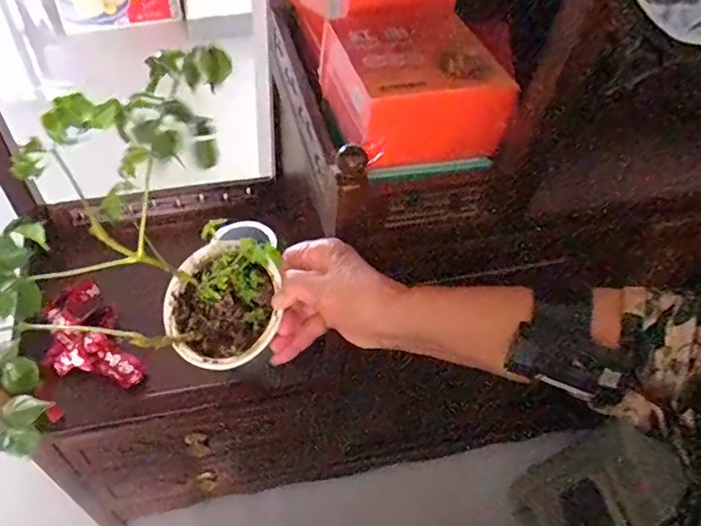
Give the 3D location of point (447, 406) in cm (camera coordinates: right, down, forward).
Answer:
(15.3, 23.2, 90.0)

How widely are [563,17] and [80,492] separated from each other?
85.9 cm

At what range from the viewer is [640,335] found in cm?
37.8

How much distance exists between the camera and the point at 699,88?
0.695 meters

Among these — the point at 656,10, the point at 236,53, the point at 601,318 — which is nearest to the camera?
the point at 601,318

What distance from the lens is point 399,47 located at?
491 mm

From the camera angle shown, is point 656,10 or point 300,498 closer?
point 656,10

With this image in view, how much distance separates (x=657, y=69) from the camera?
67.8cm

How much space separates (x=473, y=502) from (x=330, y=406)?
351 millimetres

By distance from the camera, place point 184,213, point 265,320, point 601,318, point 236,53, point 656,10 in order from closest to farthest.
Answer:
point 601,318 → point 265,320 → point 656,10 → point 184,213 → point 236,53

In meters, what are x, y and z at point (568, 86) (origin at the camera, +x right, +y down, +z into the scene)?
(0.252, -0.204, 0.702)

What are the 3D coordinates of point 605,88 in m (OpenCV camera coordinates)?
(0.294, -0.201, 0.707)

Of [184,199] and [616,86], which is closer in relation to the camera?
[616,86]

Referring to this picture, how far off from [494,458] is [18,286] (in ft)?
2.710

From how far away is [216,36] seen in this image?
6.546 ft

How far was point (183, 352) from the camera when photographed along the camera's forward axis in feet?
1.482

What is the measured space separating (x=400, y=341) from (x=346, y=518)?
774 millimetres

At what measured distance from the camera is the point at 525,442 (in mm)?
930

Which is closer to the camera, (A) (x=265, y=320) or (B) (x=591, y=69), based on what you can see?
(A) (x=265, y=320)

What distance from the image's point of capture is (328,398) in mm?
870

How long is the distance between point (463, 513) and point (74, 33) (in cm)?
210.2

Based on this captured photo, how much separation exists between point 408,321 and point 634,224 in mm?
418

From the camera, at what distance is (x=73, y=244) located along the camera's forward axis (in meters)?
0.700
